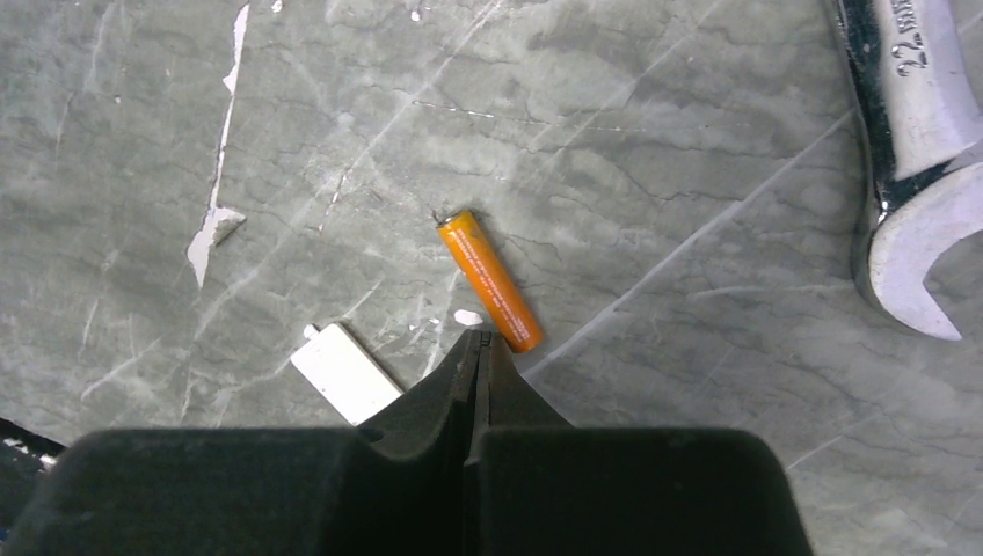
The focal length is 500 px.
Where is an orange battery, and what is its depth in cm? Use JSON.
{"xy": [459, 228], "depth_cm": 13.4}
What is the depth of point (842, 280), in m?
0.13
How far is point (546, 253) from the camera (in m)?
0.14
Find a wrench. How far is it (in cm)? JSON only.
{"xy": [916, 103], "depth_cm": 10.6}
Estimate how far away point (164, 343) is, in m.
0.17
